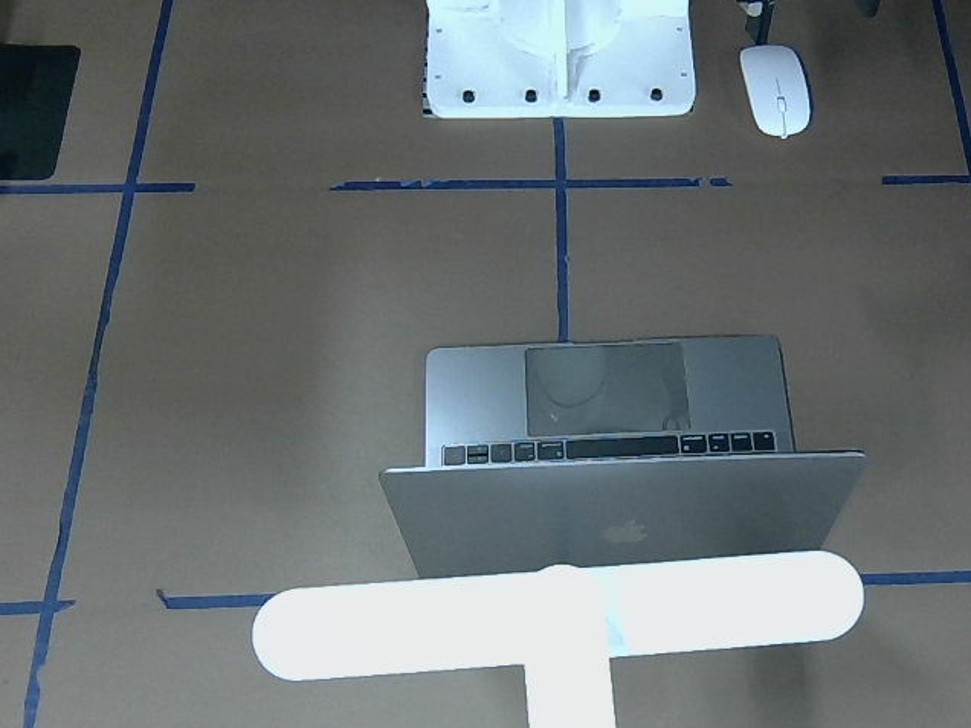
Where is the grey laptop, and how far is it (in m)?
(556, 452), 0.872 m
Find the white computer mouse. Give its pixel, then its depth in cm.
(776, 80), 102.7 cm
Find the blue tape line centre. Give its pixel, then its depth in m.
(562, 249), 0.965 m
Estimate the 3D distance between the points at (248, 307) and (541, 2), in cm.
38.9
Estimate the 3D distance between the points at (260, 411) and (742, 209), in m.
0.476
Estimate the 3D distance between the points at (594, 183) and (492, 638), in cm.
63.4
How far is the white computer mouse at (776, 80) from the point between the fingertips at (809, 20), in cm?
26.1
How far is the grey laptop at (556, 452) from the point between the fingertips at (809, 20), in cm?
38.3
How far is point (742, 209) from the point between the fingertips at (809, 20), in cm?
24.7
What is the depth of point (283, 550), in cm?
84.1
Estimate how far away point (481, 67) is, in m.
1.030
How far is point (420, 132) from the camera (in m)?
1.016
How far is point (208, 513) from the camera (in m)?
0.848
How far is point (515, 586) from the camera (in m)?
0.476
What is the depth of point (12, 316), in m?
0.918
